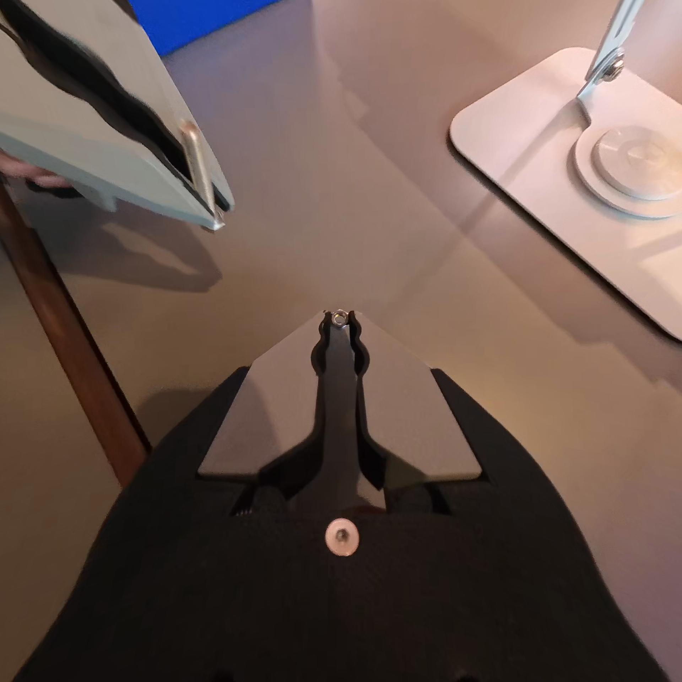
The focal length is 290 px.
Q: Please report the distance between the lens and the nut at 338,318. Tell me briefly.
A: Close to 168 millimeters.
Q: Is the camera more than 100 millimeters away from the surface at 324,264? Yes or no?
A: yes
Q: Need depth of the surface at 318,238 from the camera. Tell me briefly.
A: Approximately 188 millimeters.
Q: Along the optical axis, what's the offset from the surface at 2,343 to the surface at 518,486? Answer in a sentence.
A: I'd say -103 millimeters.
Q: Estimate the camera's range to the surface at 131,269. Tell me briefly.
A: Estimated at 180 millimeters.
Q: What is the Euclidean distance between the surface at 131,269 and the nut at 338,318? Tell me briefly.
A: 135 millimeters or so.
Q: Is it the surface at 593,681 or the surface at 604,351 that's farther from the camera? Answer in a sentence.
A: My answer is the surface at 604,351.
